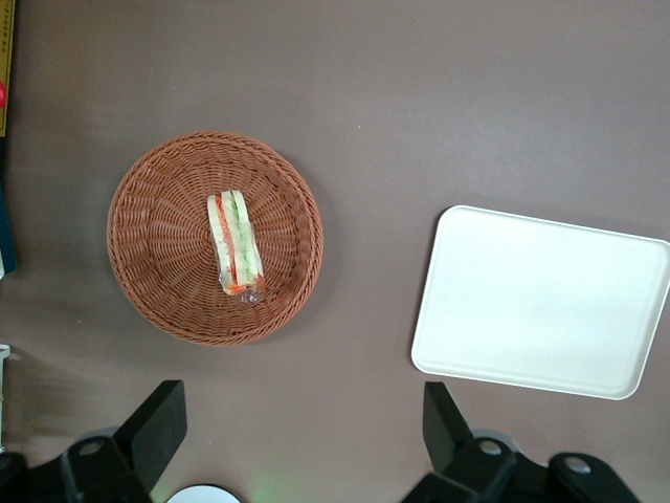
For this image, determine the depth of point x=65, y=159.
Answer:
22.7 inches from the camera.
How far back from the lens is point x=630, y=174?
Answer:
Close to 23.5 inches.
Point x=607, y=461 — depth?
Answer:
26.4 inches or so.
Please verify whether the lens is less than 50 inches from point x=208, y=413.
Answer:
yes
So how far away from us is point x=382, y=186 in this picture?
Answer:
I'd estimate 23.3 inches.
